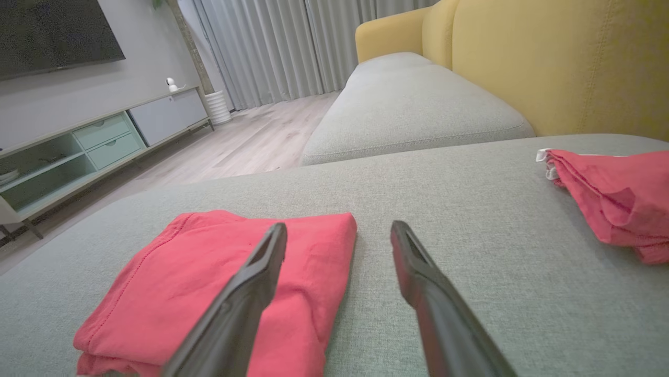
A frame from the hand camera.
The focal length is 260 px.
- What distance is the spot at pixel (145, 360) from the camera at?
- The spot at pixel (145, 360) lies at roughly 181 mm from the camera.
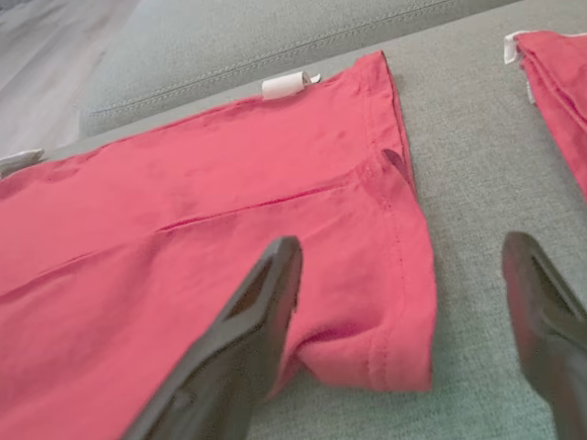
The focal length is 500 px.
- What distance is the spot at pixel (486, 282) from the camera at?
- The spot at pixel (486, 282) lies at roughly 163 mm from the camera.
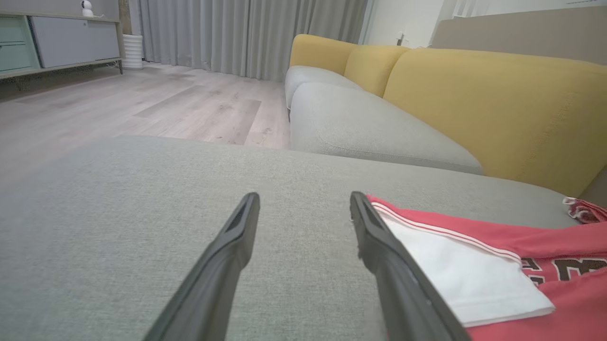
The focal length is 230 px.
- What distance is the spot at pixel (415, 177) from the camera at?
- The spot at pixel (415, 177) lies at roughly 409 mm from the camera.
